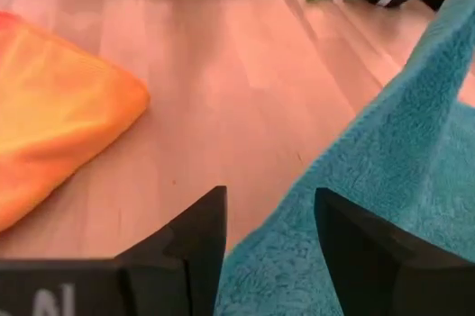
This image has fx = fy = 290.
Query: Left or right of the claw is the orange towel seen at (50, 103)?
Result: Left.
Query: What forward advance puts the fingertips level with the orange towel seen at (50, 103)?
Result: Roughly 11.6 cm.
